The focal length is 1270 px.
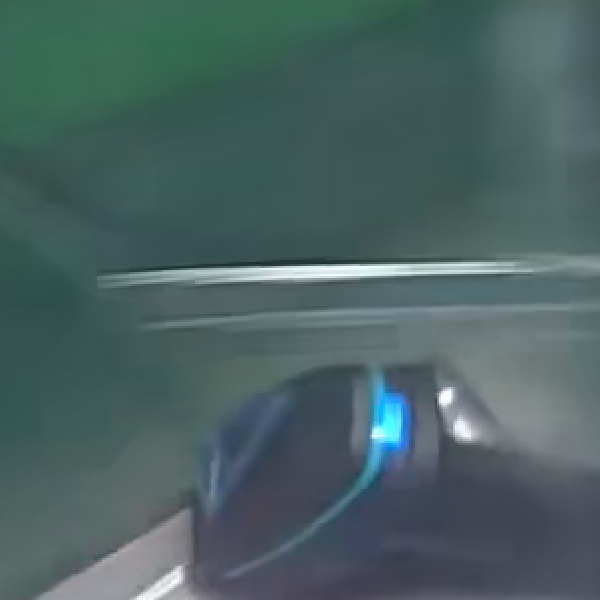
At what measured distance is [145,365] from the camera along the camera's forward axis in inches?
22.44

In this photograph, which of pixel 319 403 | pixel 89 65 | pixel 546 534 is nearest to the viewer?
pixel 319 403

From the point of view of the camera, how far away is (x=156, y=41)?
0.551 metres

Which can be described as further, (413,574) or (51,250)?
(51,250)

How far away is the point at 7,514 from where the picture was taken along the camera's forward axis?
552mm

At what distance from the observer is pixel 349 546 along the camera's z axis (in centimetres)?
44.3

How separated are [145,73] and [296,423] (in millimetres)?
220

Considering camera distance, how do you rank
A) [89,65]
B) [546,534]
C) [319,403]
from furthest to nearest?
[89,65], [546,534], [319,403]

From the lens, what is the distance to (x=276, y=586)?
17.40 inches

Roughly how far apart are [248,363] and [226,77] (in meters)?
0.127

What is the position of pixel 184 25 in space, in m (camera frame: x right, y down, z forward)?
(-0.050, -0.118, 0.551)

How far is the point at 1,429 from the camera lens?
1.801ft

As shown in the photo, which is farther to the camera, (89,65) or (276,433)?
(89,65)

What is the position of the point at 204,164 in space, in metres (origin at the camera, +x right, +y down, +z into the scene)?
(-0.042, -0.059, 0.557)

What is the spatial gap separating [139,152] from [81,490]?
15.3 centimetres

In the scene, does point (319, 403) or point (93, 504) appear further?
point (93, 504)

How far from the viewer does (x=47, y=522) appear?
56.0 cm

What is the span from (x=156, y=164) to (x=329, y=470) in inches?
8.43

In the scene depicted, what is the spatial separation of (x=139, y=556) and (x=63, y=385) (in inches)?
4.87

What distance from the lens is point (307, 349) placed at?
0.559 m

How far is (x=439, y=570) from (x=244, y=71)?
23.4cm

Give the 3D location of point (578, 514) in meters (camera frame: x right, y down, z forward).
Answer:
(0.092, 0.071, 0.431)

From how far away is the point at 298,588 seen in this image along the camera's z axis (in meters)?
0.442
